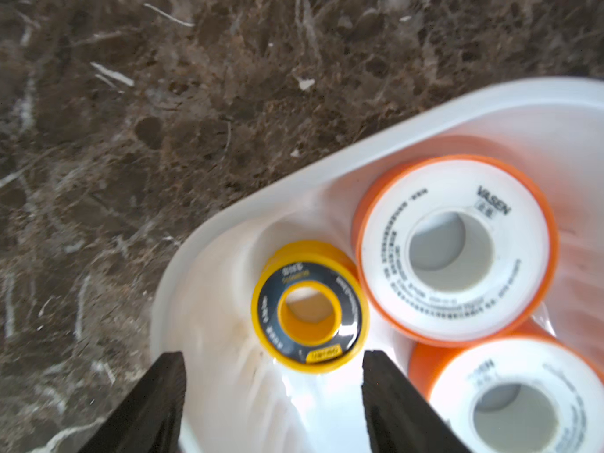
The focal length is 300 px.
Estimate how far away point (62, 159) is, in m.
0.170
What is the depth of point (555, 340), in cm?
11.4
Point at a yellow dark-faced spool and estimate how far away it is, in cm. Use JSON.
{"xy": [314, 347], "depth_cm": 13.6}
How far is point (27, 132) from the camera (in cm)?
17.2
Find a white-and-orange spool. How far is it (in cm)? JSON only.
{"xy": [460, 206], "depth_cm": 11.3}
